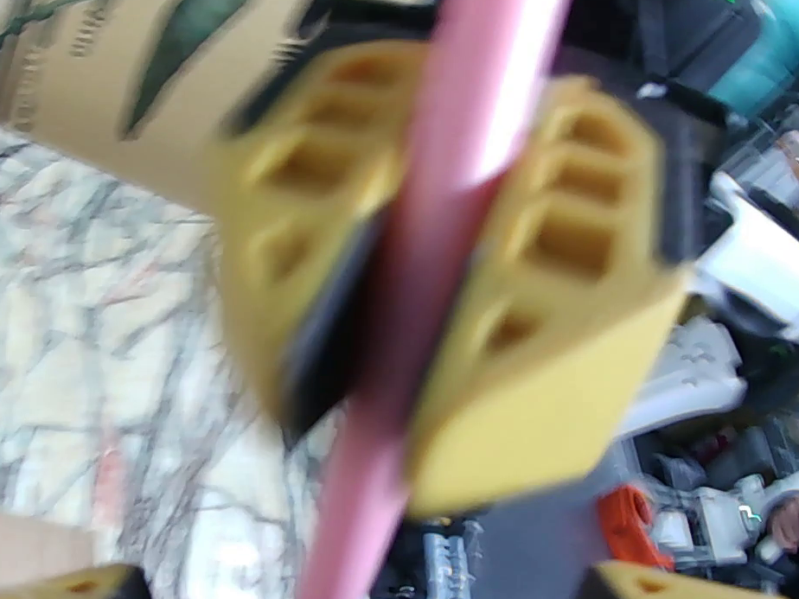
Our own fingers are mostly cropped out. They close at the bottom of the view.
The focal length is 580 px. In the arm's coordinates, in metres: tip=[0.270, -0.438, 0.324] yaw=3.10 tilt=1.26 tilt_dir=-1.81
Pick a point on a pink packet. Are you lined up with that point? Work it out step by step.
Pink packet: pixel (467, 62)
Going straight down, the gripper lands at: (335, 580)
Error right in the image ≈ -0.025 m, after correcting for the viewing angle (in raw pixels, the point is right of the landing spot)
Error up in the image ≈ 0.037 m
Image right, in the arm's axes = (cos(yaw), sin(yaw)) = (cos(3.10), sin(3.10)) = (-0.999, 0.042)
Image up, in the arm's axes = (-sin(yaw), cos(yaw)) = (-0.042, -0.999)
Move = error right × image right + error up × image up = -0.025 × (-0.999, 0.042) + 0.037 × (-0.042, -0.999) = (0.023, -0.038) m
New position = tip + move = (0.270, -0.438) + (0.023, -0.038) = (0.293, -0.476) m
Distance to move = √(0.023² + (-0.038)²) = 0.044 m
Lined up (within 0.02 m)? 0.044 ≥ 0.02, so no
